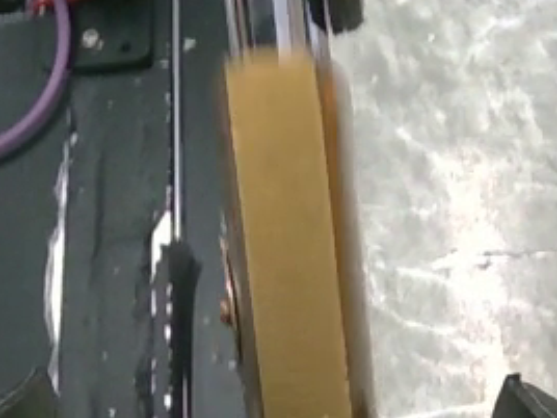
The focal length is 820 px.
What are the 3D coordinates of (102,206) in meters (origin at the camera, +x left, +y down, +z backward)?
(0.100, 0.000, -0.473)

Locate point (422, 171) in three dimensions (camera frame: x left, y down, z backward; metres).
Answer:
(-0.081, -0.020, -0.461)

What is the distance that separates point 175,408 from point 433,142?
0.206 m

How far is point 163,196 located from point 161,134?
42 millimetres

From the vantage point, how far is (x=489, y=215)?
0.443 m

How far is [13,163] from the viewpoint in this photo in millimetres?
493

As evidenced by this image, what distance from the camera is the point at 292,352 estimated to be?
0.257ft

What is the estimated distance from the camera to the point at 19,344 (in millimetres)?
437

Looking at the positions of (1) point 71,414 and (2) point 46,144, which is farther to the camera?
(2) point 46,144

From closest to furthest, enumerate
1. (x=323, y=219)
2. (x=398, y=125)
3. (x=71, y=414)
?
(x=323, y=219) < (x=71, y=414) < (x=398, y=125)

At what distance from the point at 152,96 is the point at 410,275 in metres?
0.194

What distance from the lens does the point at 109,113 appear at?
1.655 feet

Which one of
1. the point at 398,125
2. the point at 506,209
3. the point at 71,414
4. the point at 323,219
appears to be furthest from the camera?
the point at 398,125

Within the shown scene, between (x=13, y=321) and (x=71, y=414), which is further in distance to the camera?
(x=13, y=321)

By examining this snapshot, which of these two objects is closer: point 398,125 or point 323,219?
point 323,219

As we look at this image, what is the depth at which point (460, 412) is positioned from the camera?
39.4 centimetres

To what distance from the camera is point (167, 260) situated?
0.454 m

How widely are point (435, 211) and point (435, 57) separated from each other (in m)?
0.103

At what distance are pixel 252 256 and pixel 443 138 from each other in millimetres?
405

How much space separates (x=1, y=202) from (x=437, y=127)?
0.839 ft

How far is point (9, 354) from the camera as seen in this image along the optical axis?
0.435 meters

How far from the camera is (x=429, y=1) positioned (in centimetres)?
51.7

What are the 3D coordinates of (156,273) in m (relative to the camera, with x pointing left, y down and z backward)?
(0.067, 0.036, -0.450)
